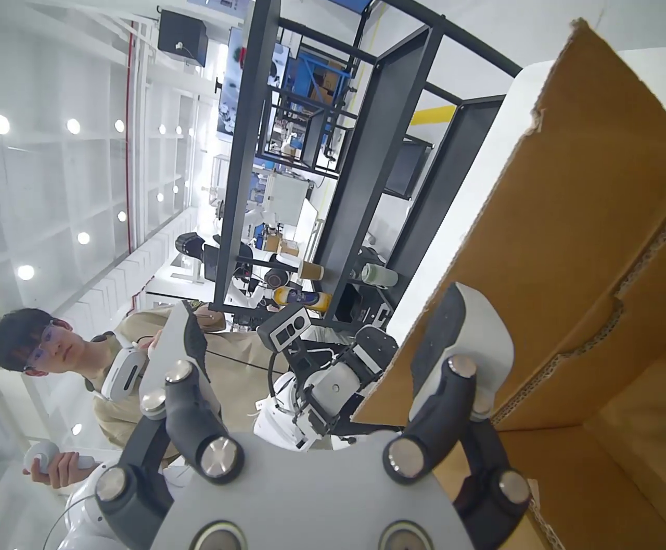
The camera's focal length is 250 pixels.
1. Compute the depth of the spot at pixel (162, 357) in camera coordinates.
Around 87 mm.
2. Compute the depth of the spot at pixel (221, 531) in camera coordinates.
Around 53 mm.
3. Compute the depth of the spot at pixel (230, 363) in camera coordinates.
Around 803 mm.
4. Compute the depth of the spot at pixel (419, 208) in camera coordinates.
Around 1014 mm.
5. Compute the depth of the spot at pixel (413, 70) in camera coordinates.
Around 536 mm.
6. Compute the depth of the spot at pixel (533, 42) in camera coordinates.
Around 986 mm.
